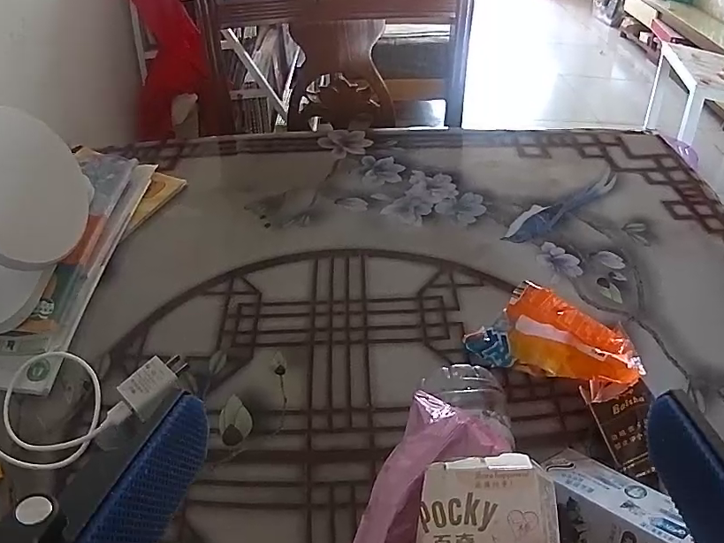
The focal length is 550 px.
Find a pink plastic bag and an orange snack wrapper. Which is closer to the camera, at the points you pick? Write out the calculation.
Pink plastic bag: at (388, 531), depth ≈ 23.7 cm
Orange snack wrapper: at (560, 340), depth ≈ 36.0 cm
Compare the depths: 23.7 < 36.0
Closer to the camera: pink plastic bag
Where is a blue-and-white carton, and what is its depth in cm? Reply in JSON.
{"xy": [631, 526], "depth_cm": 23.5}
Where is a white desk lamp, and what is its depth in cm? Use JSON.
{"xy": [3, 199], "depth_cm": 35.7}
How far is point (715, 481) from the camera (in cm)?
7.8
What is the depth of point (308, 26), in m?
0.74
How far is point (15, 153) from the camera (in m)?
0.38
